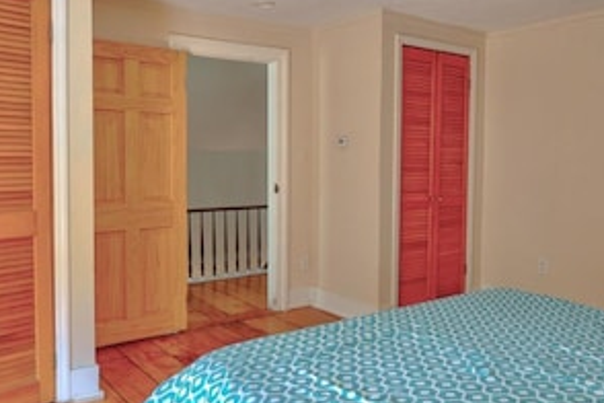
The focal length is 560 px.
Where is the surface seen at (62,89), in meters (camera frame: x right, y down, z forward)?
(-1.13, -0.54, 2.77)

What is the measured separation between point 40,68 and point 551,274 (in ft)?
11.9

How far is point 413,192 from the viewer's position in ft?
13.8

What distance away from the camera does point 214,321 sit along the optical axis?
4269mm

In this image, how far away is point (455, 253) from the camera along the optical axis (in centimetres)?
452

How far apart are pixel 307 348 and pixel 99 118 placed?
8.10 ft

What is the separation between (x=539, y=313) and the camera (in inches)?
78.7

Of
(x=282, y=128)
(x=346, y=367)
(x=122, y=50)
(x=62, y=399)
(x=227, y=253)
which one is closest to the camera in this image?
(x=346, y=367)

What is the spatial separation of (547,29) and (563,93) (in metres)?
0.50

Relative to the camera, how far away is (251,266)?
594 centimetres

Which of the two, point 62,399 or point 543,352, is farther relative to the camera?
point 62,399

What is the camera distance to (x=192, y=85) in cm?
570

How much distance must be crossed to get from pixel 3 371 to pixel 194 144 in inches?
144

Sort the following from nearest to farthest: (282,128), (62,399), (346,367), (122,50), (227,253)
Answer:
(346,367) → (62,399) → (122,50) → (282,128) → (227,253)

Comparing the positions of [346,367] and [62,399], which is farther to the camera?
[62,399]

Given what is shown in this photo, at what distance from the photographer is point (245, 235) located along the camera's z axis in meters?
5.89

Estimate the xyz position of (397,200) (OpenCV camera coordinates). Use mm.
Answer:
(719, -12, 4108)

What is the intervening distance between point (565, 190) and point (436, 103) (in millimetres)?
1155

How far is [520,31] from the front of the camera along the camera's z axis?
4230 millimetres

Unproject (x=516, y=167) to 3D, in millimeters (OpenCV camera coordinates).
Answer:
(1721, -274, 4354)

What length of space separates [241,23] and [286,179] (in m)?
1.23

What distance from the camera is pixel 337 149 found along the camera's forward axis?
4373 millimetres

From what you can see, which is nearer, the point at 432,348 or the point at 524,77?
the point at 432,348
